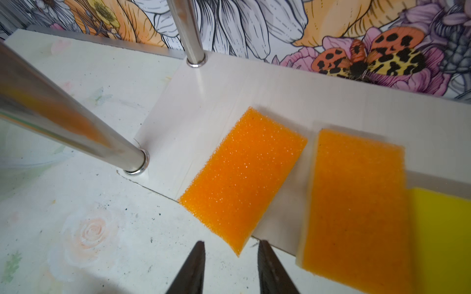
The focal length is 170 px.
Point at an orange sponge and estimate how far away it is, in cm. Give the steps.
Position in the image: (228, 196)
Edges: (208, 227), (274, 121)
Size in the image = sqrt((274 - 208)^2 + (227 - 121)^2) = 125 px
Physical size ≈ 11.2 cm
Distance from the camera = focal length * physical size / size in the image = 170 * 11.2 / 125 = 15.2 cm
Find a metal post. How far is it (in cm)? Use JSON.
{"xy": [36, 105], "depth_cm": 9.4}
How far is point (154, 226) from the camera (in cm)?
22.6
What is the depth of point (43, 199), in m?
0.26
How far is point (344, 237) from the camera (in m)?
0.13
